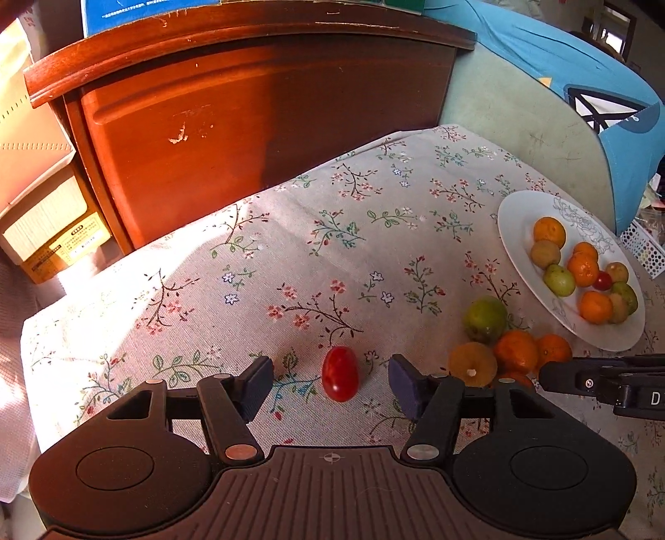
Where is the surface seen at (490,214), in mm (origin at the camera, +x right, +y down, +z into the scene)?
(157, -73, 278)

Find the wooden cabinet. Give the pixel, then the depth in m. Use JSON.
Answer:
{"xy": [249, 124], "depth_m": 0.222}

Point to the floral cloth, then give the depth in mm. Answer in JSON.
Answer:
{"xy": [290, 232], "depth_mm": 238}

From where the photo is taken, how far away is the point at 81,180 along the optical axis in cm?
23.2

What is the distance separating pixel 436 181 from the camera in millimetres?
300

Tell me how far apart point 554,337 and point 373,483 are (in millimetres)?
183

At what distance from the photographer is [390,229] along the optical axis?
9.91 inches

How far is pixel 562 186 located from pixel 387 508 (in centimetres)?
44.7

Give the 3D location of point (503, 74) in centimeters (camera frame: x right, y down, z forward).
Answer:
(23.1, -28.9, 29.9)

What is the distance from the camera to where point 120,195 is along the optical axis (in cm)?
18.6

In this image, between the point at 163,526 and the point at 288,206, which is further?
the point at 288,206

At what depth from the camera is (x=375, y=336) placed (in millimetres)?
189

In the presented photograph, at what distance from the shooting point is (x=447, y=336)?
0.193 m

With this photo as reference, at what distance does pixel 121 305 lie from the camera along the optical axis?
0.596 feet

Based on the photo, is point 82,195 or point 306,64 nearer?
point 306,64

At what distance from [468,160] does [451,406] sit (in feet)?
1.142

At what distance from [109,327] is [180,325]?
56 mm

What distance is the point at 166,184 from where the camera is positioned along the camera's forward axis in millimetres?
208

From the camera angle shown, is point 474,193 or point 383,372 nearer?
point 383,372
